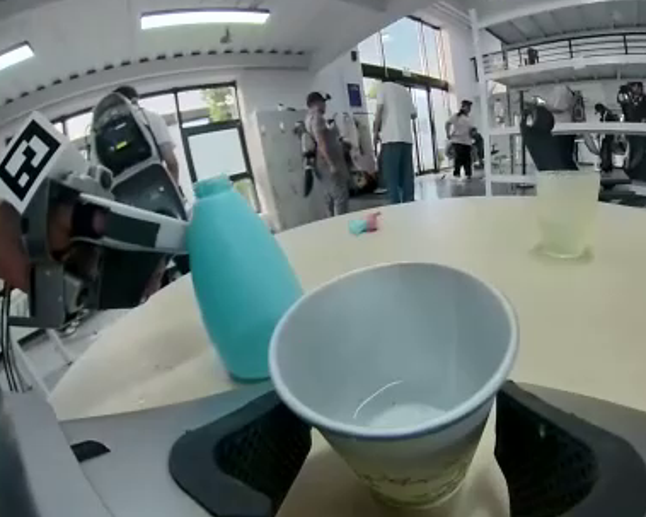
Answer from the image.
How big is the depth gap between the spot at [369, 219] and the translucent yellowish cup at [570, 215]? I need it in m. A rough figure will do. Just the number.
0.30
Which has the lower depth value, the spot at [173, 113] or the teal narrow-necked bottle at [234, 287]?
teal narrow-necked bottle at [234, 287]
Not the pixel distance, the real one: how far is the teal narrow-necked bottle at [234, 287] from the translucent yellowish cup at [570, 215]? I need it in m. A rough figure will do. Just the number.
0.33
